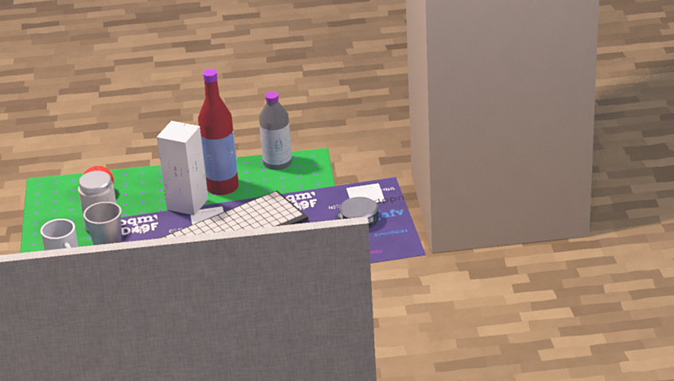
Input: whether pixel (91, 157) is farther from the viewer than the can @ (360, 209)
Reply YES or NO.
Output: YES.
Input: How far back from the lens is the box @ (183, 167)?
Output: Around 362cm.
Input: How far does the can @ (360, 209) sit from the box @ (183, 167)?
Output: Looks like 40cm.
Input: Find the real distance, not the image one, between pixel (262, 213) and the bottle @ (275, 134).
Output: Close to 22cm.
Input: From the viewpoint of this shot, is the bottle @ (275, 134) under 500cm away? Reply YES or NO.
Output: YES.
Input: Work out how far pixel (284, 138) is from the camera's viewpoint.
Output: Roughly 378cm.
